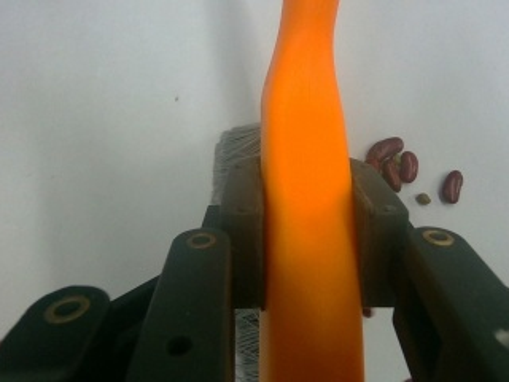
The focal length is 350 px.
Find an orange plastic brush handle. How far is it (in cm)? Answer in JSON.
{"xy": [312, 320], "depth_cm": 7.7}
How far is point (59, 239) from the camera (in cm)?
14.2
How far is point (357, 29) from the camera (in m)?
0.18
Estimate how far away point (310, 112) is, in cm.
8.4
